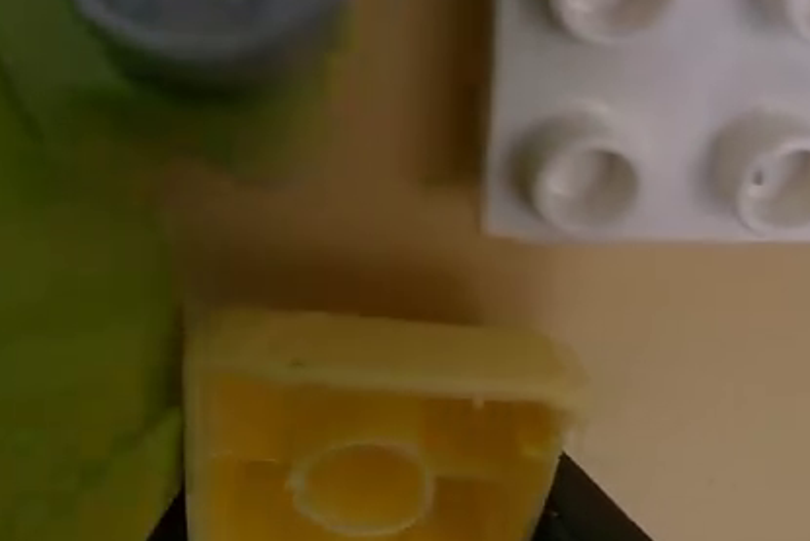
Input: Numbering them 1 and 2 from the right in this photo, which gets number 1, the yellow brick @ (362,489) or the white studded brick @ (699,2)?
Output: The white studded brick.
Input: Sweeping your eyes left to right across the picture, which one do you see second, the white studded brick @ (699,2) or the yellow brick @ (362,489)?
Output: The white studded brick.
